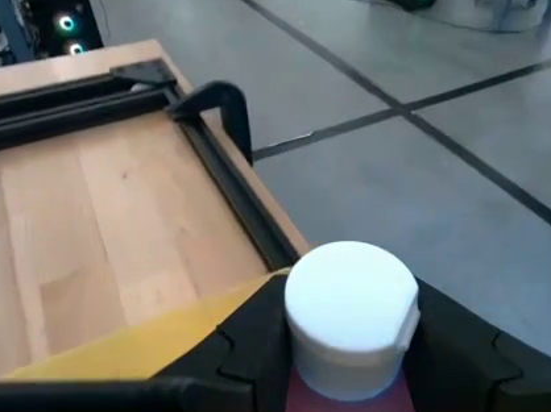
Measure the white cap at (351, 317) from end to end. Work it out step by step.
Real size ≈ 3.3 cm
Opposite edges: (351, 242), (351, 399)
Size in pixels = 399 - 242 = 157 px
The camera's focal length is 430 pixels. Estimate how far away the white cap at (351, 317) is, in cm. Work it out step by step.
Distance from the camera = focal length * real size / size in pixels = 430 * 3.3 / 157 = 9.0 cm
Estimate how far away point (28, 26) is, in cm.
175.4
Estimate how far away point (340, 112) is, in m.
2.042
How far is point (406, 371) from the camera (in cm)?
9.3
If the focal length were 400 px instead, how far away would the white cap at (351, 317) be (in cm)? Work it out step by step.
Distance from the camera = focal length * real size / size in pixels = 400 * 3.3 / 157 = 8.4 cm
